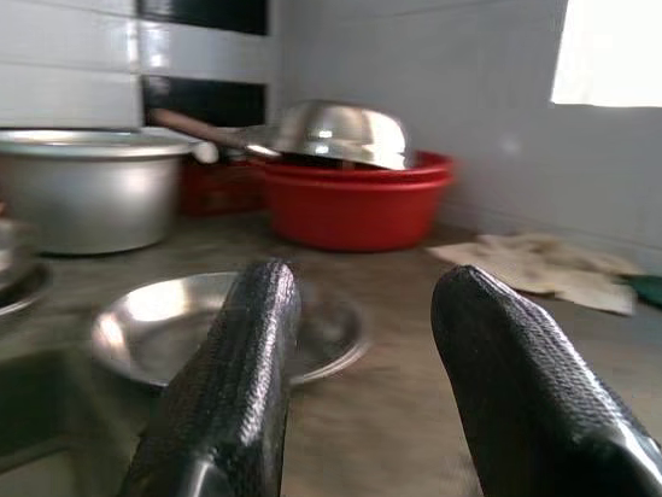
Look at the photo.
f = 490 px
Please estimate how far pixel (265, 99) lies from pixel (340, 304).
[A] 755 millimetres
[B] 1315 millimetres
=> A
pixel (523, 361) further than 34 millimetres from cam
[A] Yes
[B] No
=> A
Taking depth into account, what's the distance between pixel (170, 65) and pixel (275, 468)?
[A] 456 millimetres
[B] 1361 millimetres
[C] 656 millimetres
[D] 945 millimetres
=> D
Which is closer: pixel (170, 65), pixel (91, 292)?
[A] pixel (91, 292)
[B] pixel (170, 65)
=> A
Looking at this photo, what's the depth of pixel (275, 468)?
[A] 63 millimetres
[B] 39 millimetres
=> A
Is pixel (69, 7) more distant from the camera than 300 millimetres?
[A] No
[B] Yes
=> B
